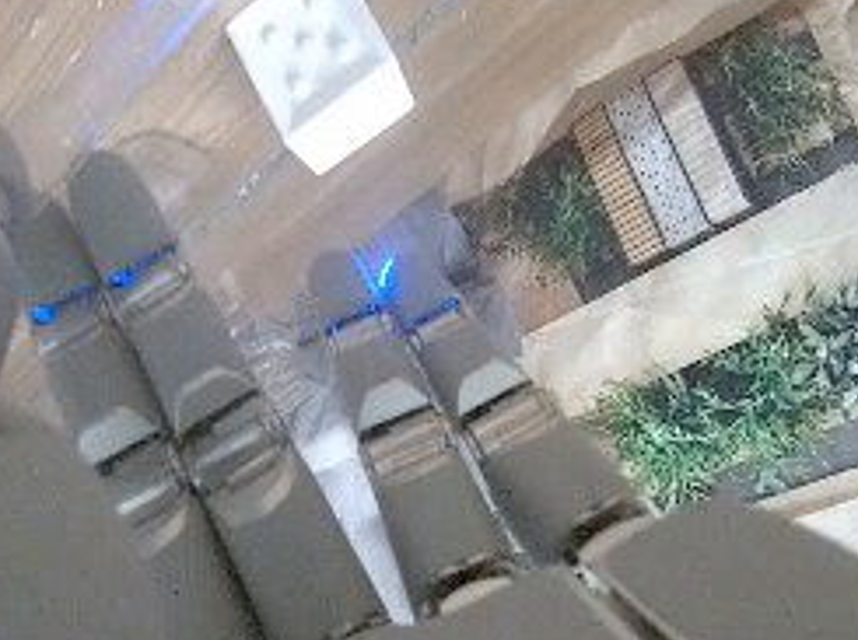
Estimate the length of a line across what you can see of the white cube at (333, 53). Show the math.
True size ≈ 5.2 cm
Endpoints: (260, 95), (379, 28)
Size in the image = √((379 - 260)² + (95 - 28)²) = 137 px
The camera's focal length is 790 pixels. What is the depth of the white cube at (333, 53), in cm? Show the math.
Distance = focal length · true size / size in the image = 790 · 5.2 / 137 = 30.0 cm
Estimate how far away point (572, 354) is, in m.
0.644
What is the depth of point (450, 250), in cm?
69.5
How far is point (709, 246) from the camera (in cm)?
58.8
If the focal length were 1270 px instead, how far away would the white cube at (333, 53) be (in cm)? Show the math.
Distance = focal length · true size / size in the image = 1270 · 5.2 / 137 = 48.2 cm
